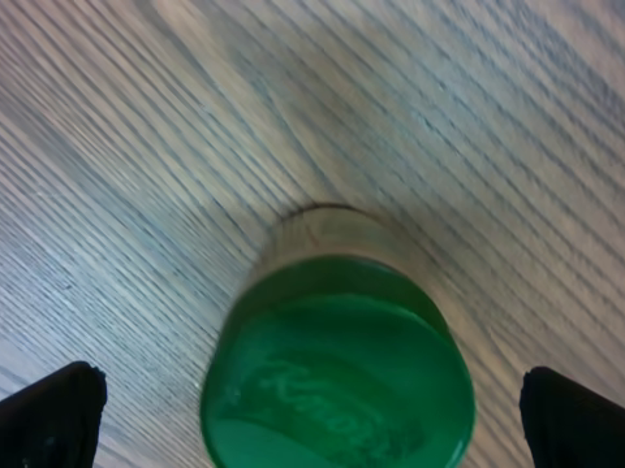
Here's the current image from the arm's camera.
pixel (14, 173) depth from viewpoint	0.172 m
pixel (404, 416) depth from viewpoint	0.097 m
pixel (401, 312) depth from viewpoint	0.092 m
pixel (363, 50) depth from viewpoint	0.156 m
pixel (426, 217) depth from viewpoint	0.172 m
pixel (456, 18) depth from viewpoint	0.152 m
